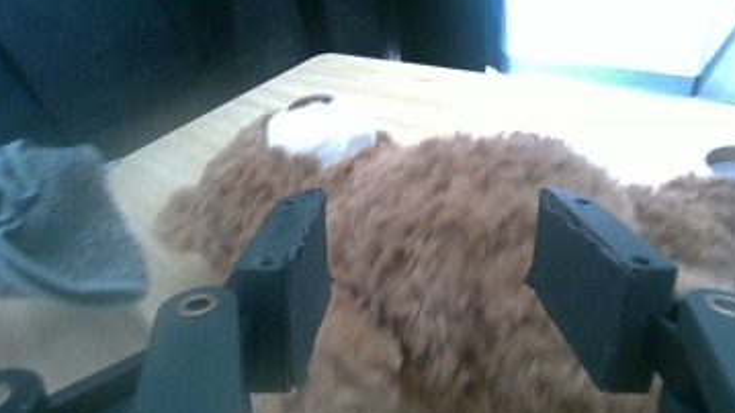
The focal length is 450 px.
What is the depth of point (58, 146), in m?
1.021
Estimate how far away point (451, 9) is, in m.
1.657
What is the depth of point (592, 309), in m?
0.076
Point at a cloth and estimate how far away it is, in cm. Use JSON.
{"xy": [44, 217], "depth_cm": 23.4}
